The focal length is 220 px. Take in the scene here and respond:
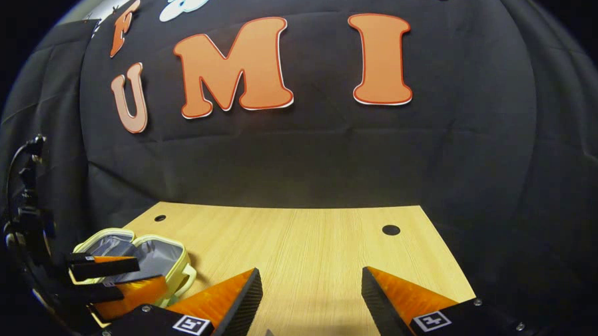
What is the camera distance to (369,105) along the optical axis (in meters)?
0.536

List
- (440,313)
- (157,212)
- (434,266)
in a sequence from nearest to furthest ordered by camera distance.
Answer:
(440,313)
(434,266)
(157,212)

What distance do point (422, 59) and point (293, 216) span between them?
0.671 m

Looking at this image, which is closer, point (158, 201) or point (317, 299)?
point (317, 299)

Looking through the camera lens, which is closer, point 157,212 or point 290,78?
point 290,78

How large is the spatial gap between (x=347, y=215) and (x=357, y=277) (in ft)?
0.909

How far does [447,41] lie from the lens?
1.309 ft

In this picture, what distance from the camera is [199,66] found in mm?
526

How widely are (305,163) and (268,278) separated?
381 mm

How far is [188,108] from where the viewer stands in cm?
59.9

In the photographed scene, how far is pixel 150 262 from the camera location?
0.449 m

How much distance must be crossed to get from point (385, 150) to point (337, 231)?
0.301m

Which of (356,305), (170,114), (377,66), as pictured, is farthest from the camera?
(170,114)

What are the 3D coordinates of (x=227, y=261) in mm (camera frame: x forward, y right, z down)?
(480, -185, 269)

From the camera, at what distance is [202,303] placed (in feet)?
0.297

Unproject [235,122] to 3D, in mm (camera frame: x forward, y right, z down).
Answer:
(608, -189, -156)

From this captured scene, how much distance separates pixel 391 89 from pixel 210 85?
0.513 metres

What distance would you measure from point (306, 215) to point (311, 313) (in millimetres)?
383

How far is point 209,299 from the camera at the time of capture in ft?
0.316

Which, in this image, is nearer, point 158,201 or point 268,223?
point 268,223

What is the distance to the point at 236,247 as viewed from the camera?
21.24 inches

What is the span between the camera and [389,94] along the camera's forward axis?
513mm

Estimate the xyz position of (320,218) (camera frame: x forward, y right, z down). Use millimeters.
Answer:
(655, 67, 180)
